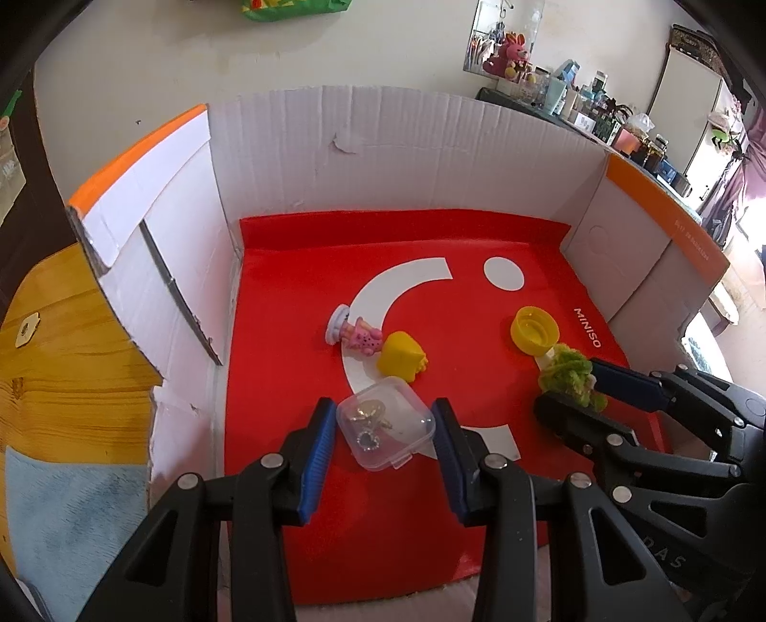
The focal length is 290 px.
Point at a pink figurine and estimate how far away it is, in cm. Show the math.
Position in the image: (363, 338)
Endpoints: (328, 322), (382, 338)
Size in pixels = sqrt((382 - 328)^2 + (338 - 322)^2) = 56 px
Physical size ≈ 2.6 cm
Distance from the camera = focal length * physical size / size in pixels = 290 * 2.6 / 56 = 13.5 cm
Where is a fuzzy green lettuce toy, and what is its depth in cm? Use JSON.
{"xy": [568, 374], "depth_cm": 12.2}
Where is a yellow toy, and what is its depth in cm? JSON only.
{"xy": [402, 359], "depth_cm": 13.2}
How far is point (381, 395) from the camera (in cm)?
12.0
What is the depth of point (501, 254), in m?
0.206
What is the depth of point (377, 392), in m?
0.121
